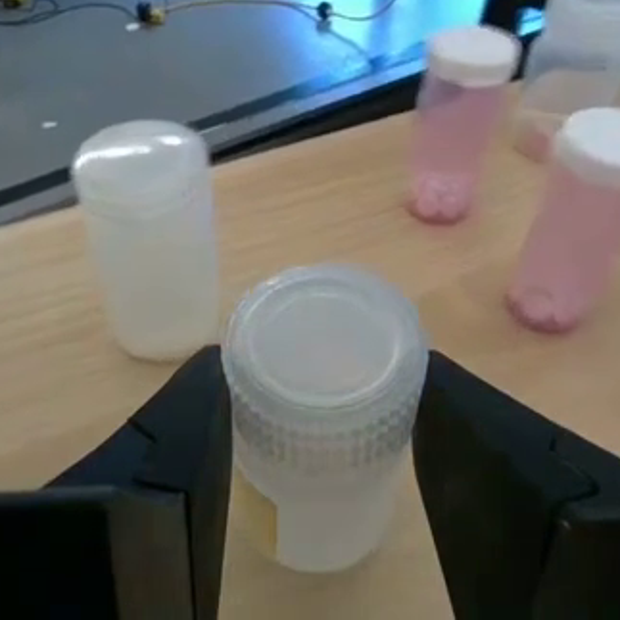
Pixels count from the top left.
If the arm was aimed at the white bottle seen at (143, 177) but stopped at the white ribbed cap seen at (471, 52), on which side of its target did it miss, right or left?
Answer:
right
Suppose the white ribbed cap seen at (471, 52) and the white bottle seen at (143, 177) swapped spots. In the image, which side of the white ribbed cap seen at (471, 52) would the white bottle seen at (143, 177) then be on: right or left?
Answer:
right
